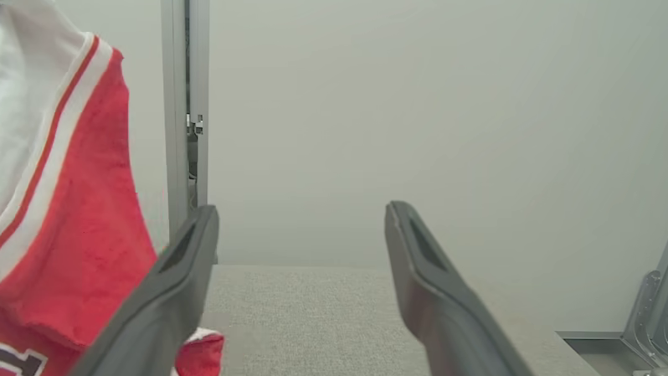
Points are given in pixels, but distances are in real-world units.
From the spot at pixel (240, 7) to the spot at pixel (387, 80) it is 11 inches.
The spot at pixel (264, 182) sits 29 inches from the camera.
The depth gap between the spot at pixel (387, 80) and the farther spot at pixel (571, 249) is 7 inches.
